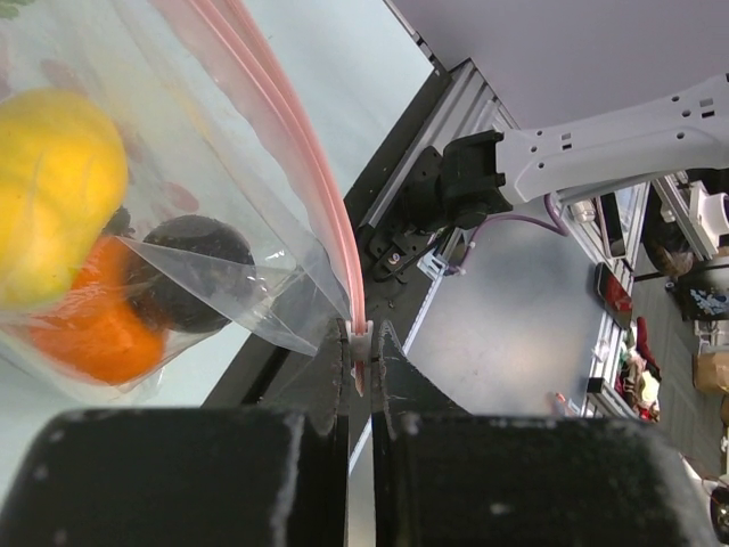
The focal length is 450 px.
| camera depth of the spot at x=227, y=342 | 40.3 cm. |
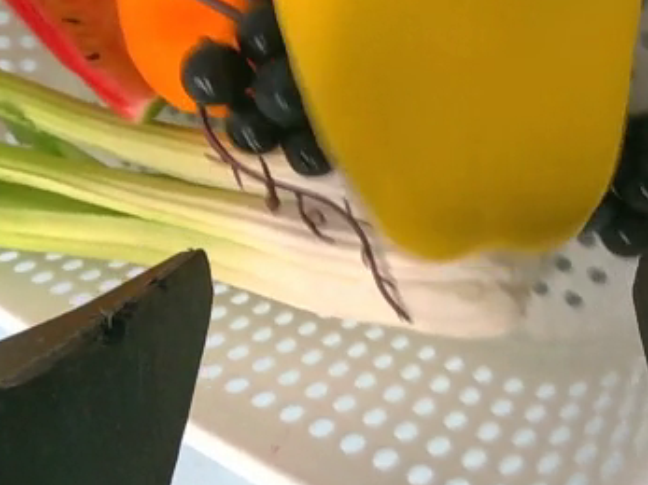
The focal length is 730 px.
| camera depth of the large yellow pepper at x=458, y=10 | 14.1 cm. |
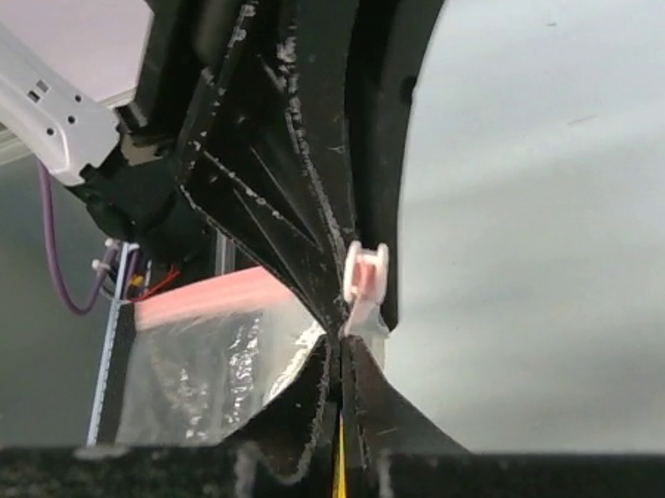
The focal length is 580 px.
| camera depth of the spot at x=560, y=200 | 48.0 cm. |
